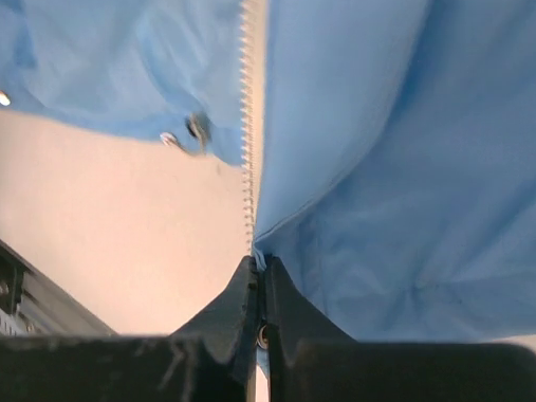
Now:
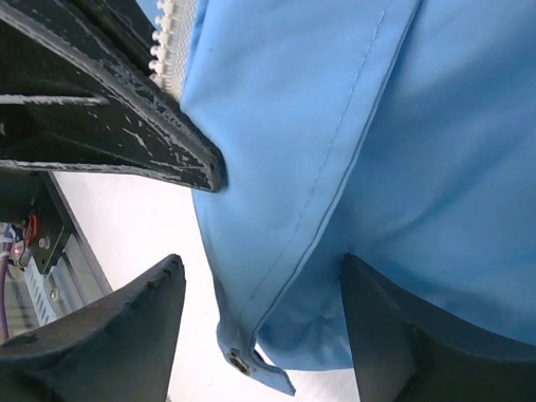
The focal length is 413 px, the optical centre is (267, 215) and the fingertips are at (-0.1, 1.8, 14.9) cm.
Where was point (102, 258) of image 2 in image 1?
[64, 284]
